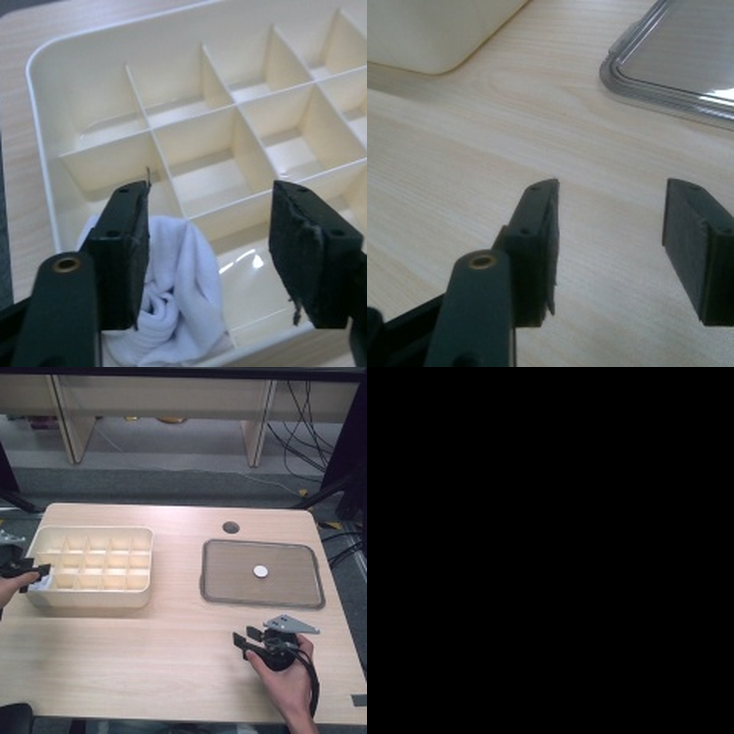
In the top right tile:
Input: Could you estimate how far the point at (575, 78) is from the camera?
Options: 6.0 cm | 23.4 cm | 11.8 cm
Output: 23.4 cm
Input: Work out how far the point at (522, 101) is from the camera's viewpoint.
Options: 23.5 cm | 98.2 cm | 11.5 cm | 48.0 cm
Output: 23.5 cm
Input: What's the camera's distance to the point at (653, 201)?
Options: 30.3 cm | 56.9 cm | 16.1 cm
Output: 16.1 cm
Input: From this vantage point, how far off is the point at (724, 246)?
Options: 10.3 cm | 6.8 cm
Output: 6.8 cm
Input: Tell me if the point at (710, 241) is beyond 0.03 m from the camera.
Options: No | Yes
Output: Yes
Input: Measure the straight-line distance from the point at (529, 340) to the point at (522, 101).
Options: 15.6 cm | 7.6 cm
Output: 15.6 cm
